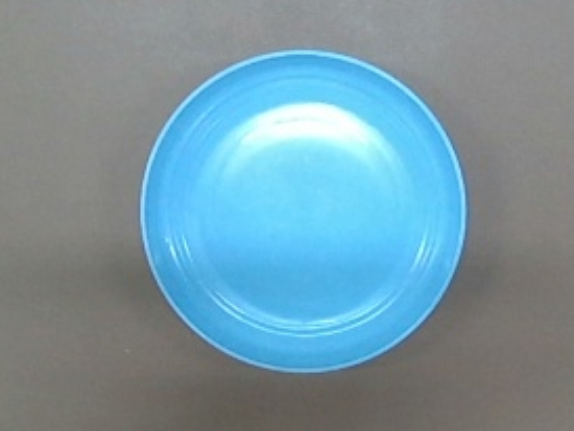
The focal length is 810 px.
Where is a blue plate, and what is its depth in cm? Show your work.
Position in the image: (304, 185)
Endpoints: (141, 211), (464, 211)
Apparent span = 464 - 141 = 323 px
Real span: about 19.6 cm
Depth = focal length * real span / apparent span = 810 * 19.6 / 323 = 49.2 cm
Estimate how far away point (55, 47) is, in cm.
49.5
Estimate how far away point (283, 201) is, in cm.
51.0
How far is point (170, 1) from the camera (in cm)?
49.2
